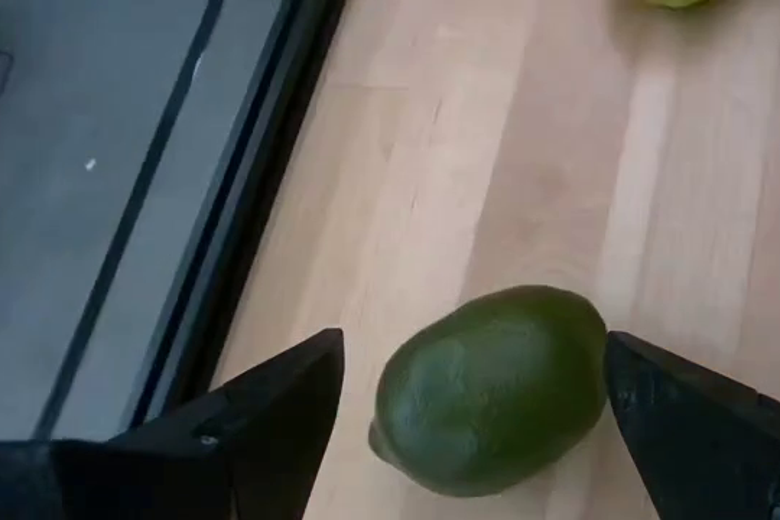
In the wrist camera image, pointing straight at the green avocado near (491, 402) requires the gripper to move down.
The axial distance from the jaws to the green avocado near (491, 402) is 0.006 meters.
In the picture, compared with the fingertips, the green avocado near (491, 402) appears lower.
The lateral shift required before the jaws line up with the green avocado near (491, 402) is 0.004 meters to the right.
